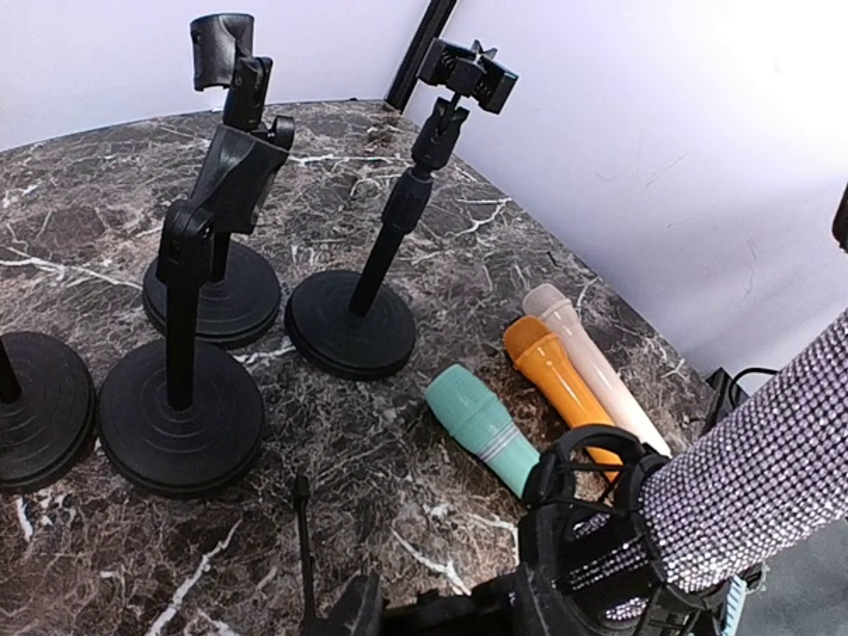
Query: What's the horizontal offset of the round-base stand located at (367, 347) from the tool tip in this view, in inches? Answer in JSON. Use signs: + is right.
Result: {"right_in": -2.2}
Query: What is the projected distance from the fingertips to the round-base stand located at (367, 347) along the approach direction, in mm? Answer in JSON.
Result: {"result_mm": 265}
